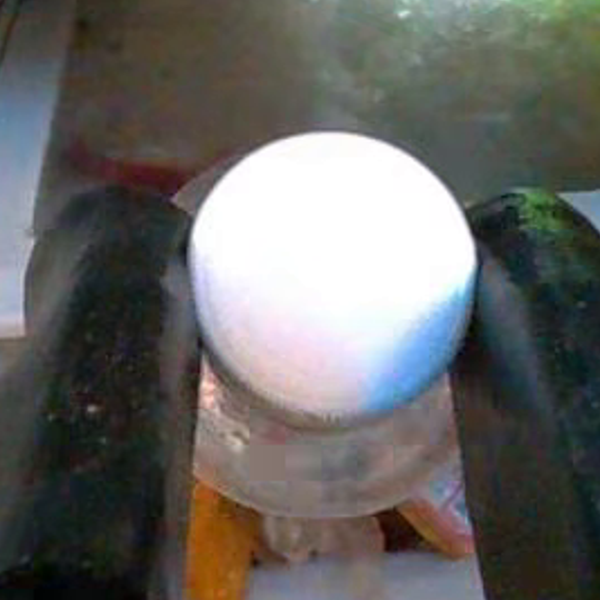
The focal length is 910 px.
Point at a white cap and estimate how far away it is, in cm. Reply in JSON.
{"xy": [331, 248], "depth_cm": 8.9}
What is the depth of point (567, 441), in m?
0.07
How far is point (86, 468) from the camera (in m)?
0.06
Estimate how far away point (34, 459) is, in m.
0.06
